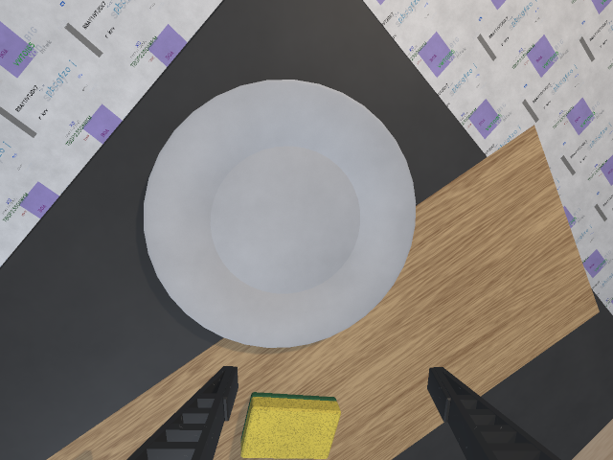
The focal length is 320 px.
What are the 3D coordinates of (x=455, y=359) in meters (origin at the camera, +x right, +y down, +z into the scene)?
(0.194, 0.169, 0.415)

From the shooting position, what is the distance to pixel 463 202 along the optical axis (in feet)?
1.186

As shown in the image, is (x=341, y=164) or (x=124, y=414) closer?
(x=341, y=164)

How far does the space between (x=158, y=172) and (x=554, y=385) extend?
59.3 centimetres

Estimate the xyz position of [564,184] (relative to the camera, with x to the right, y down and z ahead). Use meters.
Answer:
(0.962, -0.170, 1.185)

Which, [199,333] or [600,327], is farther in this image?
[600,327]

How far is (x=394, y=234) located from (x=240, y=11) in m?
0.253

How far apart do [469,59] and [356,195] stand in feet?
3.140

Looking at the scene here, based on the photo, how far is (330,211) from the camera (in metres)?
0.329

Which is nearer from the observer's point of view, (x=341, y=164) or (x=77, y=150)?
(x=341, y=164)

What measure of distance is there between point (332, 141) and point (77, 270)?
27.2 centimetres

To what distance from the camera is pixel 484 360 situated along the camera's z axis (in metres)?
0.425

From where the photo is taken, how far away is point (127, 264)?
0.307 meters

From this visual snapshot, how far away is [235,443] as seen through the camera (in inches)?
14.96

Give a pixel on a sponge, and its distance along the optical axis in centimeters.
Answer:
(289, 426), 35.9 centimeters

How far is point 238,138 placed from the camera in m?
0.290

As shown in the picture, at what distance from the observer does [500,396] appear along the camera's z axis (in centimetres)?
44.7

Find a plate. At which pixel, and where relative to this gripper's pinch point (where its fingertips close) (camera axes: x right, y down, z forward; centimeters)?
(279,213), offset (-3.8, -7.3, 19.7)

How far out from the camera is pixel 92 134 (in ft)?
2.798
